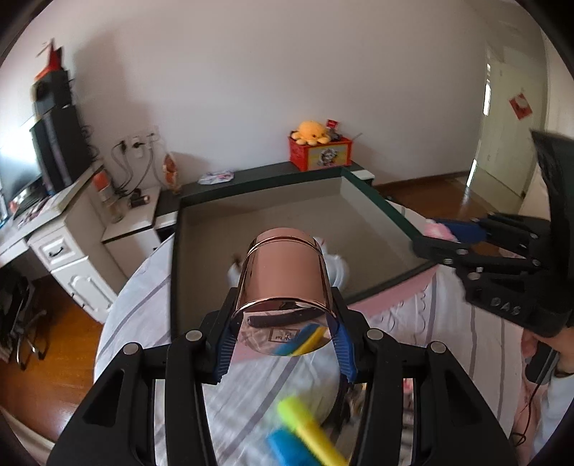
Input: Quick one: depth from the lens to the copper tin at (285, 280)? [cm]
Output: 8.7 centimetres
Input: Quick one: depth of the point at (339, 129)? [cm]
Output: 129.6 centimetres
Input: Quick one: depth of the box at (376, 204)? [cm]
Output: 29.4 centimetres
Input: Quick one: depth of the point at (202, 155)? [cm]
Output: 110.9 centimetres
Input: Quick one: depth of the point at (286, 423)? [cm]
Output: 12.8 centimetres
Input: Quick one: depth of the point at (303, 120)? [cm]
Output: 118.4 centimetres
